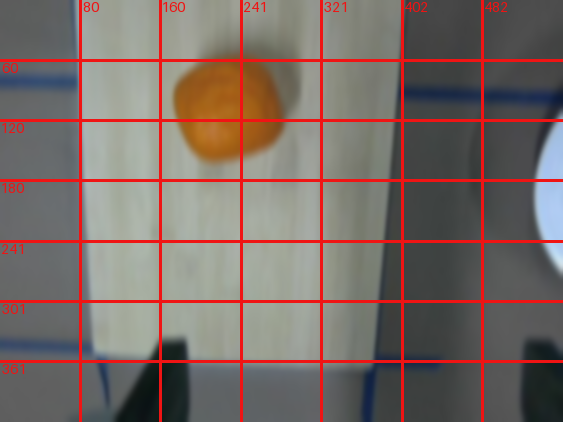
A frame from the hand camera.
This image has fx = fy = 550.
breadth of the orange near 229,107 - 69 millimeters.
